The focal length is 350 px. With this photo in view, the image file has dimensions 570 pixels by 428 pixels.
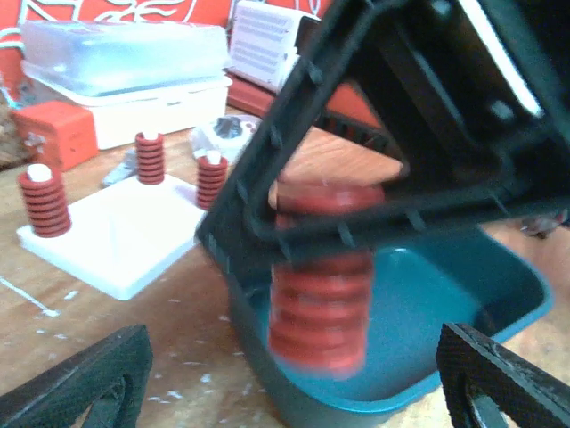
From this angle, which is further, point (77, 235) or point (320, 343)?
point (77, 235)

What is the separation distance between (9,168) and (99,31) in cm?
19.4

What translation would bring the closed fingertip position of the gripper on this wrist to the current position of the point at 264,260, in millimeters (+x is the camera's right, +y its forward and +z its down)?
(-6, -23, -25)

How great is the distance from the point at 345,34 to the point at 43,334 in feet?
0.90

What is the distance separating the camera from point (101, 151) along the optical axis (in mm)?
459

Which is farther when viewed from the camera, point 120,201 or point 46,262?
point 120,201

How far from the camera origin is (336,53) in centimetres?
6.0

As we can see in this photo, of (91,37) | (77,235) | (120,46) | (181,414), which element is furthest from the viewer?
(120,46)

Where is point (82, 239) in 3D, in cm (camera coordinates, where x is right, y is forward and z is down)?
(-17.9, 29.5, 1.8)

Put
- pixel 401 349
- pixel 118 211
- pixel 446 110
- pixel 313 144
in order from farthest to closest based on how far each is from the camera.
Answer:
pixel 313 144, pixel 118 211, pixel 401 349, pixel 446 110

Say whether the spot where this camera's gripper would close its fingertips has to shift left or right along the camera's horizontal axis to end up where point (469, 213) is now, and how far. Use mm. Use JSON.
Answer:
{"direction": "right", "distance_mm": 34}

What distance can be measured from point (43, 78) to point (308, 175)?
367mm

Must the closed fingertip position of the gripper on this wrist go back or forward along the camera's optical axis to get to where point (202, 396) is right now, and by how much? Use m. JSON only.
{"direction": "forward", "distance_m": 0.124}

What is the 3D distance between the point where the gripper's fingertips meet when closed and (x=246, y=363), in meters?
0.17

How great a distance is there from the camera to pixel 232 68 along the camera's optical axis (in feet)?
2.41

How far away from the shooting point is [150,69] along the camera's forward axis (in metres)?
0.46

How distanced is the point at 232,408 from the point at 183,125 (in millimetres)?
452

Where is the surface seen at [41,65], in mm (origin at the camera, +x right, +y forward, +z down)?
(-315, 432, -192)

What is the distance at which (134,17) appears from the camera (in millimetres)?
599

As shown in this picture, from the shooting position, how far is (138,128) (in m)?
0.49

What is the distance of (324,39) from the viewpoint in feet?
0.20

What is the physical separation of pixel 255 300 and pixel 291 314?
8.14 inches

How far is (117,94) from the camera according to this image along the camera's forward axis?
0.44 m

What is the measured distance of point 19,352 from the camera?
0.728ft

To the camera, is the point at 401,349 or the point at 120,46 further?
the point at 120,46

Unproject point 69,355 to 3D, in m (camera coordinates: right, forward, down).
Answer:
(-0.147, 0.226, 0.090)

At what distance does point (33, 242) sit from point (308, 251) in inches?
12.08
